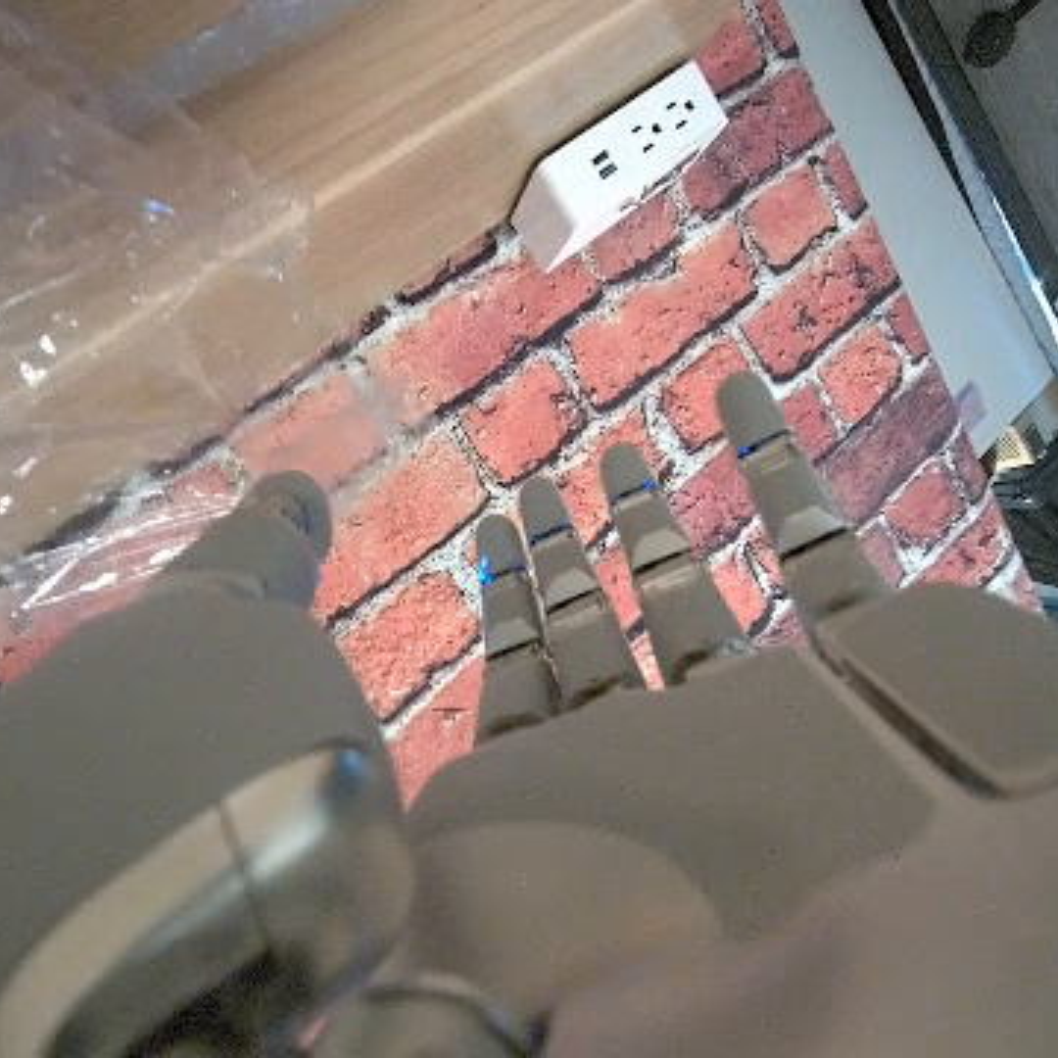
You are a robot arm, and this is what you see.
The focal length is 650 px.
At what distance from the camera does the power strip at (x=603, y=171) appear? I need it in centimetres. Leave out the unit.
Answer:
40.5
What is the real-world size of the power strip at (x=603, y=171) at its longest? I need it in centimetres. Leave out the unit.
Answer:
14.8
